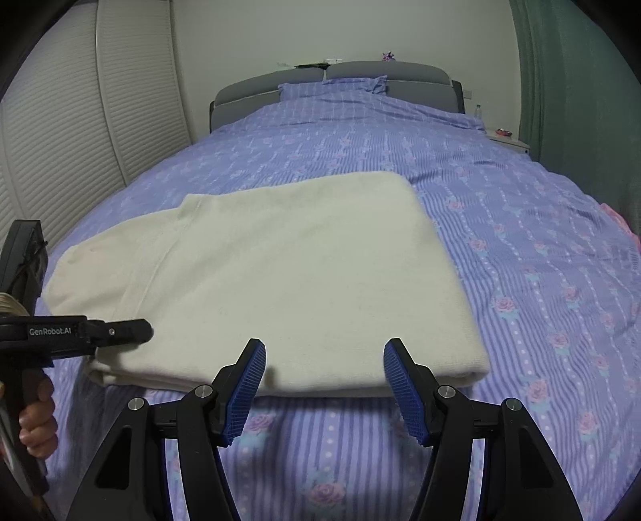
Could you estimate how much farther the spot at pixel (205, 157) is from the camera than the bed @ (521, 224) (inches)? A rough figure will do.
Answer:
around 16 in
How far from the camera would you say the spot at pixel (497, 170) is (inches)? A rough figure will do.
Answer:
around 15 in
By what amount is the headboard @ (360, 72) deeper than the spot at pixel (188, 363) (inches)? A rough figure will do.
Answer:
around 40 in
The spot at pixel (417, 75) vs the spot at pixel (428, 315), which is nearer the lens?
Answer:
the spot at pixel (428, 315)
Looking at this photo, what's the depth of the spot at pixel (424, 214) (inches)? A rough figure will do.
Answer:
around 8 in
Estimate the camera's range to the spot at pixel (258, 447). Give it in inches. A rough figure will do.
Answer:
around 5 in
